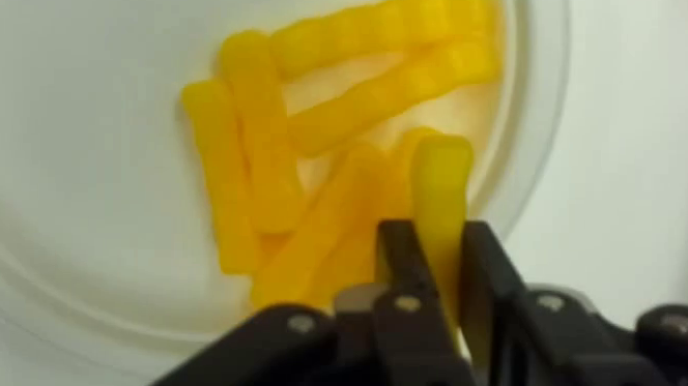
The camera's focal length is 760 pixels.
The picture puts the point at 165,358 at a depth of 209 mm.
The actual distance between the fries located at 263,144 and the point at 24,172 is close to 68 mm.
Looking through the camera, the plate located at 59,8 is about 189 mm away.
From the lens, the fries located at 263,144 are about 188 mm away.
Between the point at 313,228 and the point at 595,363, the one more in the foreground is the point at 595,363.
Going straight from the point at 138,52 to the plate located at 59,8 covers 23 mm.
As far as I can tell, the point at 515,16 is 188 mm from the camera.
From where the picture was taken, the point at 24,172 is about 201 mm away.
